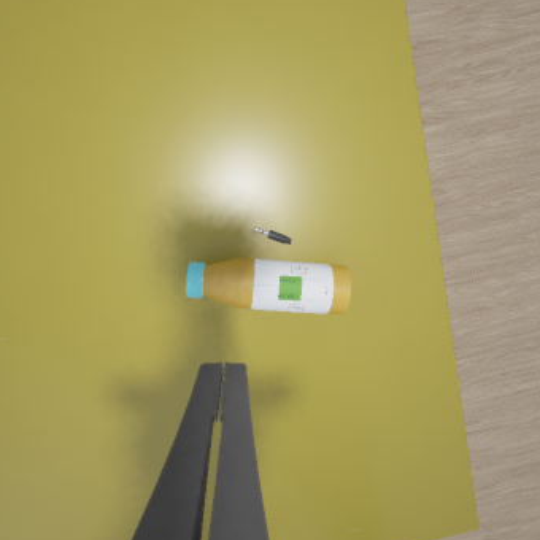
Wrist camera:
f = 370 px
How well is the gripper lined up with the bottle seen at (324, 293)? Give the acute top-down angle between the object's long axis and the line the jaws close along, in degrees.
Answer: 5
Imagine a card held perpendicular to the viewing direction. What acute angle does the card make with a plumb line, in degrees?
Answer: 79
